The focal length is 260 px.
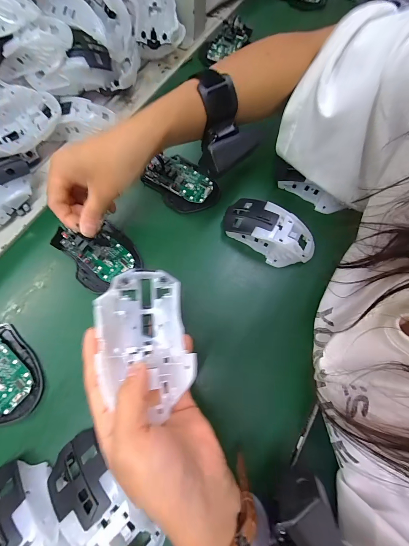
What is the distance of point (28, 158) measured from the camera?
1.150 feet

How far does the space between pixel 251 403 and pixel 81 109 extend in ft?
1.445

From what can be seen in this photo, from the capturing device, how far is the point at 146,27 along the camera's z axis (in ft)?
1.330

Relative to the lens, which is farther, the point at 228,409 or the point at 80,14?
the point at 80,14

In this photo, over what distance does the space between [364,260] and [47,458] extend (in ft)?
1.114

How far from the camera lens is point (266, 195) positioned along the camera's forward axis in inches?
14.14

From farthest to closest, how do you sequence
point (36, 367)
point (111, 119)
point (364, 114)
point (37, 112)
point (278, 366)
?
point (111, 119), point (37, 112), point (278, 366), point (36, 367), point (364, 114)

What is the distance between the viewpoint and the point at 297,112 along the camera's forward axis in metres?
0.286

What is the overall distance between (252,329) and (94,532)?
0.233 meters

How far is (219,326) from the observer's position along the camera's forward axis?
0.328 metres

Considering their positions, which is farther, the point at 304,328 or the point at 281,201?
the point at 281,201

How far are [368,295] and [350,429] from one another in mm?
108

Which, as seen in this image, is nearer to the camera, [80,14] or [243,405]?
[243,405]

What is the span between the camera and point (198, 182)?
347 mm

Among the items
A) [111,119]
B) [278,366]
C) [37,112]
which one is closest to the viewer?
[278,366]

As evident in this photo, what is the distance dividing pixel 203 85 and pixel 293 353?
304 millimetres

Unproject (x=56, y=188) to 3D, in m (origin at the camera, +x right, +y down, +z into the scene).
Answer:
(-0.140, -0.080, 0.243)

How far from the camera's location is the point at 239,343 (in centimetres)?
32.0

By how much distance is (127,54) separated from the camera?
1.332ft

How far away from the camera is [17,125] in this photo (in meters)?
0.340

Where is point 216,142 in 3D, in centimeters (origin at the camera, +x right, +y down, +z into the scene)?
(1.2, -13.7, 27.1)

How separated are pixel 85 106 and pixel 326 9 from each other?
0.539 m

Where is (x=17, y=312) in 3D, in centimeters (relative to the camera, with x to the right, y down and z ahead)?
(-21.5, 4.6, 29.4)
